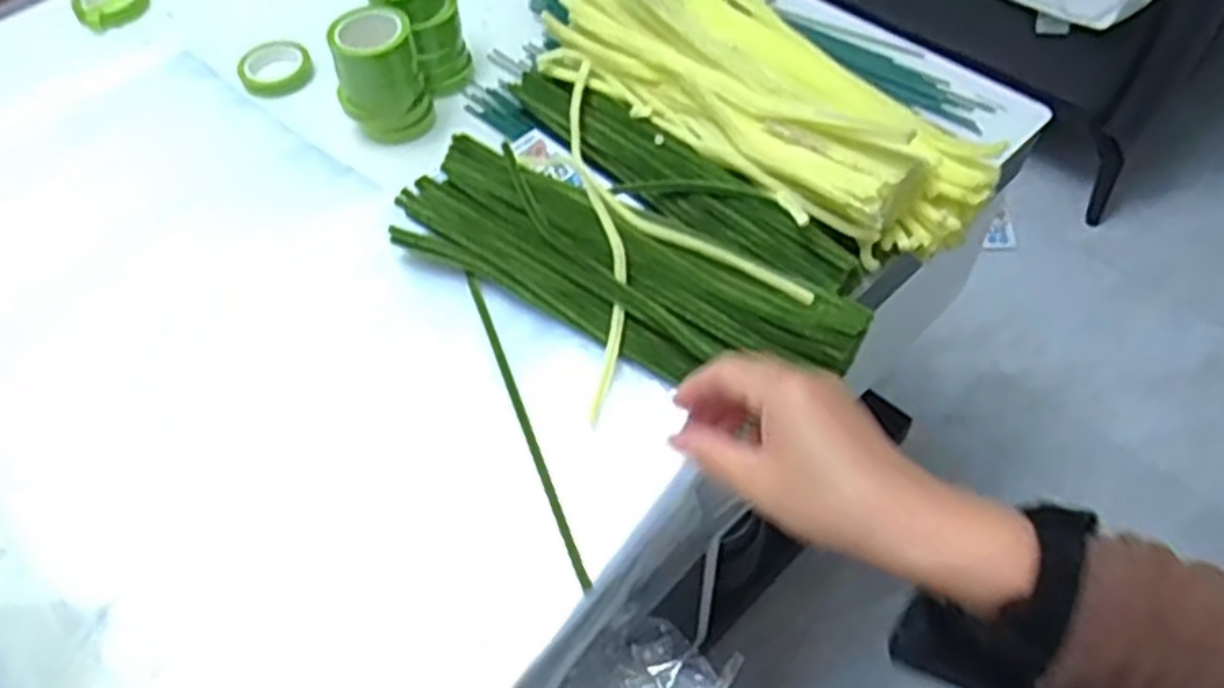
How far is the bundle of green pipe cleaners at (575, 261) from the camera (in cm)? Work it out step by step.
Opposite edges: (414, 182), (848, 367)
Physical size ≈ 30.2 cm
Size in pixels = √((848 - 414)² + (367 - 182)²) = 472 px
Focal length ≈ 910 px
Depth = focal length · physical size / size in pixels = 910 · 30.2 / 472 = 58.2 cm
